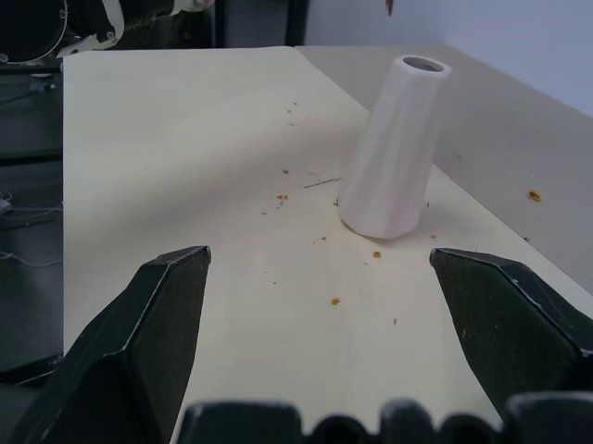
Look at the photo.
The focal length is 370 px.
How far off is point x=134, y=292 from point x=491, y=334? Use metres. Around 0.073 meters.
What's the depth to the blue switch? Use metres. I don't see any blue switch in this image.
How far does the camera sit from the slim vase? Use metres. I'd say 0.279 meters.
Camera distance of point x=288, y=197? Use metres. That's 0.365 meters.
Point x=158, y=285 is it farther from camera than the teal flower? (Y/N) The camera can't see the teal flower from here.
